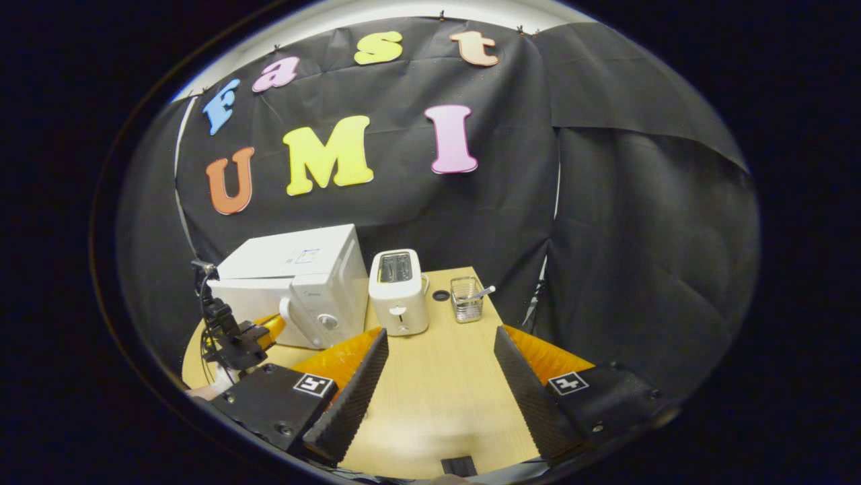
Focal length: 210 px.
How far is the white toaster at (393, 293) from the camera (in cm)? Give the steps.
Actual size ≈ 12.5 cm
Edge pixels: (369, 294), (426, 292)
Size in pixels = √((426 − 369)² + (294 − 292)²) = 57 px
Depth = focal length × actual size ÷ size in pixels = 210 × 12.5 ÷ 57 = 46.1 cm
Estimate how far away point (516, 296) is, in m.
1.04
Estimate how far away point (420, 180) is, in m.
0.73
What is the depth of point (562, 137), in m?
0.64
